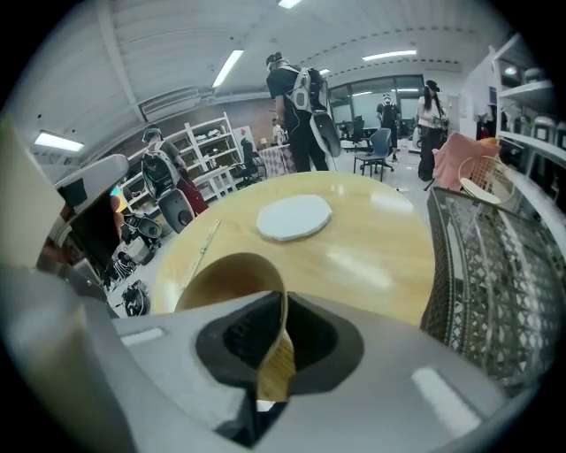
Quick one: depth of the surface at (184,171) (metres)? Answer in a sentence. The camera is separated from the surface at (184,171) by 1.069 metres.
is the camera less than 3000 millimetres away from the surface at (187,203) Yes
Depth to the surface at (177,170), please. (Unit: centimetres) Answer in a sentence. Looking through the camera, the surface at (177,170) is about 99.3 centimetres away.
